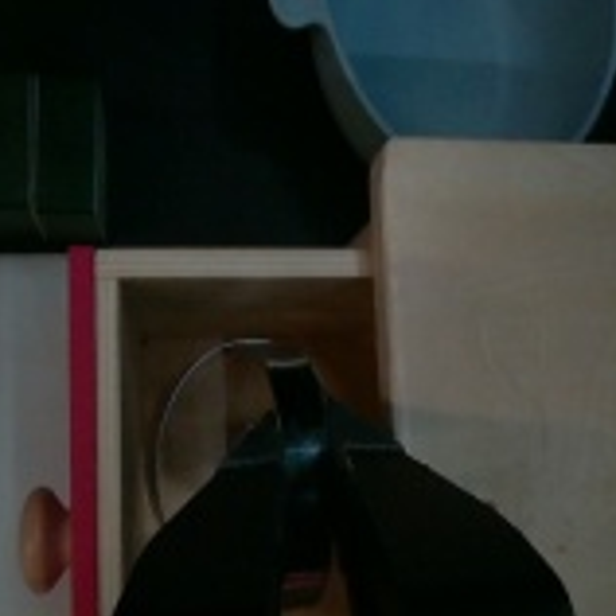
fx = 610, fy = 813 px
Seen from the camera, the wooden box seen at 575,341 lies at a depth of 174 millimetres.
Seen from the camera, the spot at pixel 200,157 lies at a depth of 278 millimetres.
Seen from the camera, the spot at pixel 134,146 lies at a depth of 271 millimetres.
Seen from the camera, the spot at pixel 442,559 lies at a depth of 79 millimetres.
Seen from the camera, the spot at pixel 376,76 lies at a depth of 299 millimetres.
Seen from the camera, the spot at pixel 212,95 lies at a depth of 284 millimetres.
